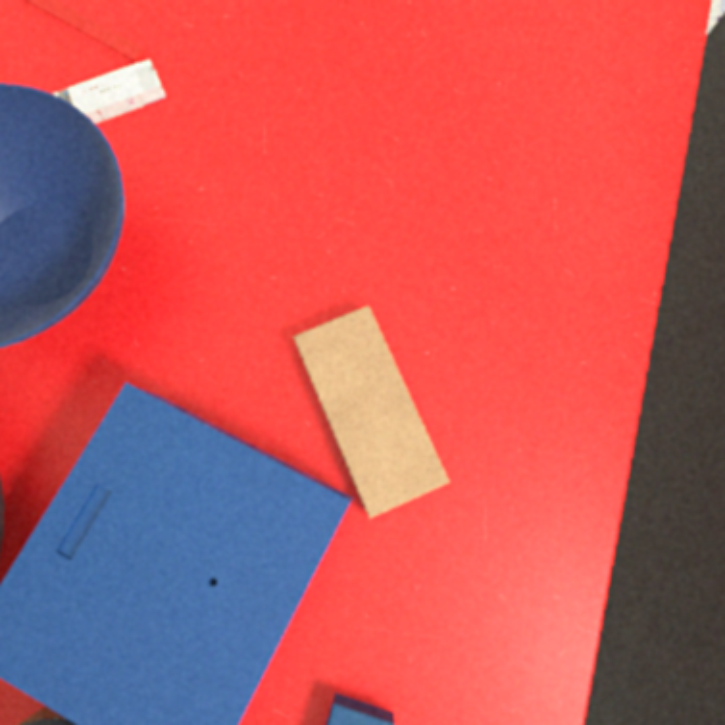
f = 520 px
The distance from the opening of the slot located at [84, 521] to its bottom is 3 mm.
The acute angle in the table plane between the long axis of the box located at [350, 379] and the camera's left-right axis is 67 degrees.
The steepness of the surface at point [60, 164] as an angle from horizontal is 48 degrees.
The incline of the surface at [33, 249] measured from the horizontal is 0 degrees.
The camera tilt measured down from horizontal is 77 degrees.
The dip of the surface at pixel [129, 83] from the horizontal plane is 1 degree.
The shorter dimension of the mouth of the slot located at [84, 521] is 10 mm.
